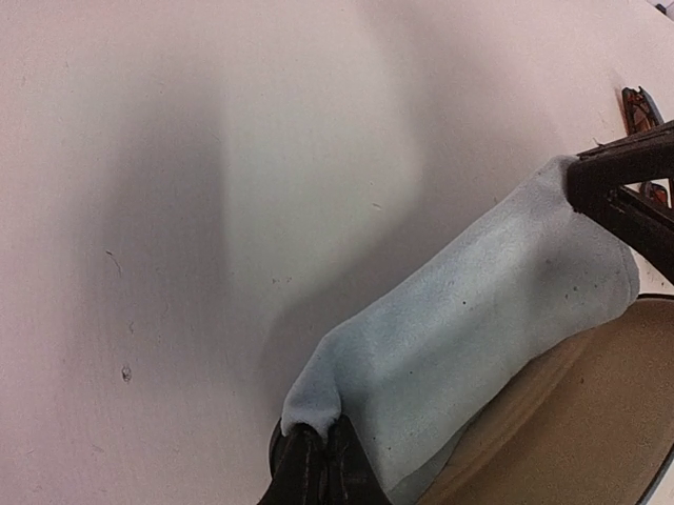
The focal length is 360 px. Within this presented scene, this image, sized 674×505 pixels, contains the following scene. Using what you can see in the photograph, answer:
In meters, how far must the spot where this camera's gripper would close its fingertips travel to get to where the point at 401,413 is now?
0.026

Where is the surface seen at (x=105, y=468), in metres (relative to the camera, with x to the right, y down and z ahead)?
(-0.081, 0.080, 0.096)

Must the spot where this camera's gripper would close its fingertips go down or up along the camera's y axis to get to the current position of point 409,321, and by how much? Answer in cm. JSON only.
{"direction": "up", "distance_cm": 3.0}

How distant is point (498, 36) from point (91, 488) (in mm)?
306

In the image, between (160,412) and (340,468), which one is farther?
(160,412)

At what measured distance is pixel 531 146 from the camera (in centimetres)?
16.2

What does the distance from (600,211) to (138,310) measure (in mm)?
160

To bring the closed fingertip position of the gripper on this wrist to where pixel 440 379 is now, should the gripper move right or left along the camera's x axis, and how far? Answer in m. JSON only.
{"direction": "right", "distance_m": 0.038}

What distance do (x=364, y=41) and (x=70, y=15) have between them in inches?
6.32

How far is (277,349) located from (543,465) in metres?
0.134

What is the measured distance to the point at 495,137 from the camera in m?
0.157

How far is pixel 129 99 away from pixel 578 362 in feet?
0.762

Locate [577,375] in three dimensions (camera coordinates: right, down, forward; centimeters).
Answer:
(11.7, 6.0, 13.4)

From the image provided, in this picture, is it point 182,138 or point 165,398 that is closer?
point 165,398

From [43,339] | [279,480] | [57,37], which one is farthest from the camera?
[57,37]

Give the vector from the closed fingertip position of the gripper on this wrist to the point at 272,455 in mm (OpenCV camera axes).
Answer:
(-18, 20, 17)

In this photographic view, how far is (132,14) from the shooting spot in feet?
0.448

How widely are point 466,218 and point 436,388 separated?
7.2 cm

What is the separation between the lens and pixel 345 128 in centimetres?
14.2

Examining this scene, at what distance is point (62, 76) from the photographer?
0.123 m

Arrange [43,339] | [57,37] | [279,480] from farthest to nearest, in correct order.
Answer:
[57,37], [43,339], [279,480]

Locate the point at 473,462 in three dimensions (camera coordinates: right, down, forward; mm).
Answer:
(58, 87, 119)

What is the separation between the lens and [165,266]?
0.117 metres

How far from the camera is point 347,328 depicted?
0.102 m

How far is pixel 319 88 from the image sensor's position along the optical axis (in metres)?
0.144

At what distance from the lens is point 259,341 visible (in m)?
0.118
